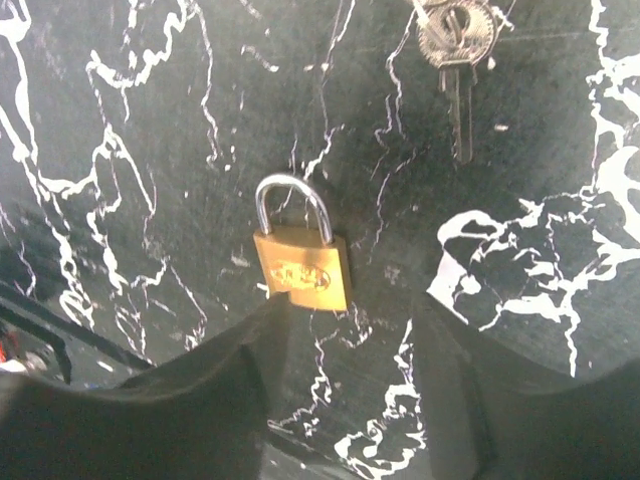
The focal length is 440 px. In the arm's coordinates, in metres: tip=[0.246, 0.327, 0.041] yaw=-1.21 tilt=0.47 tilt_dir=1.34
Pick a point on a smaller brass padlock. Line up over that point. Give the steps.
Smaller brass padlock: at (300, 253)
Where the gripper would land: (374, 259)
Offset right in the picture ≈ -0.026 m
Offset up in the picture ≈ 0.003 m
Picture right, in the arm's axes = (cos(yaw), sin(yaw)) = (cos(-1.21), sin(-1.21)) = (0.353, -0.936)
Picture up, in the arm's axes = (-sin(yaw), cos(yaw)) = (0.936, 0.353)
Move = offset right × picture right + offset up × picture up = -0.026 × (0.353, -0.936) + 0.003 × (0.936, 0.353) = (-0.006, 0.025) m
New position = tip + move = (0.246, 0.327) + (-0.006, 0.025) = (0.240, 0.352) m
Distance to move = √((-0.006)² + 0.025²) = 0.026 m
Lined up to begin with (within 0.02 m)? 0.026 ≥ 0.02, so no
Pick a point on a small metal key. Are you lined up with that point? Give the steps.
Small metal key: at (463, 22)
Where the gripper would land: (374, 259)
Offset right in the picture ≈ 0.023 m
Offset up in the picture ≈ 0.083 m
Picture right, in the arm's axes = (cos(yaw), sin(yaw)) = (cos(-1.21), sin(-1.21)) = (0.353, -0.936)
Picture up, in the arm's axes = (-sin(yaw), cos(yaw)) = (0.936, 0.353)
Move = offset right × picture right + offset up × picture up = 0.023 × (0.353, -0.936) + 0.083 × (0.936, 0.353) = (0.086, 0.008) m
New position = tip + move = (0.246, 0.327) + (0.086, 0.008) = (0.332, 0.335) m
Distance to move = √(0.086² + 0.008²) = 0.086 m
Lined up (within 0.02 m)? 0.086 ≥ 0.02, so no
